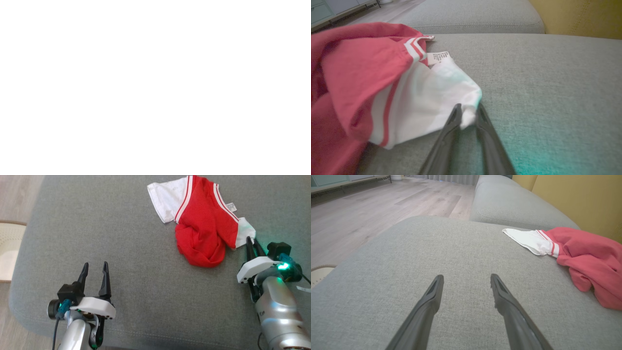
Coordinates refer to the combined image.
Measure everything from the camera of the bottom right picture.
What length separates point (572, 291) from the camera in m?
0.186

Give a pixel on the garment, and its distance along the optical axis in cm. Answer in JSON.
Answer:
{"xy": [590, 255], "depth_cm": 19.7}

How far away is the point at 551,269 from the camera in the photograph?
220 mm

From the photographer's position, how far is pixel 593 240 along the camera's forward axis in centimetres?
19.5

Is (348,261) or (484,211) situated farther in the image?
(484,211)

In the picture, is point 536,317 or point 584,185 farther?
point 584,185

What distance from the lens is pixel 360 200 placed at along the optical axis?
4.732 feet

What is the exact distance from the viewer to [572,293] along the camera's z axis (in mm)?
184

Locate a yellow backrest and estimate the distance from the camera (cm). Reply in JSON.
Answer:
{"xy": [578, 199], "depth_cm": 65.4}

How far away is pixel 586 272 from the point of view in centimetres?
17.7

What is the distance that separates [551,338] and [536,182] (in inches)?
61.48

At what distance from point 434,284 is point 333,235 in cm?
129.2

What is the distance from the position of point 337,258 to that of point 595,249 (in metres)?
1.136

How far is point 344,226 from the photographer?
0.958 m

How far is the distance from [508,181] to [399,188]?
1.854 m

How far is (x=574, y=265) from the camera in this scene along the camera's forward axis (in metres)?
0.193

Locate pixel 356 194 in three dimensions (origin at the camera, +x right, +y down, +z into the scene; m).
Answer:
(-1.579, -1.057, 1.605)

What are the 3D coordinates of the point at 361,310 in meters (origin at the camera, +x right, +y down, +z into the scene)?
(-0.132, 0.053, 0.144)

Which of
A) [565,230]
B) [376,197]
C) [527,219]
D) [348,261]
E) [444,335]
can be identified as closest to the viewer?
[444,335]
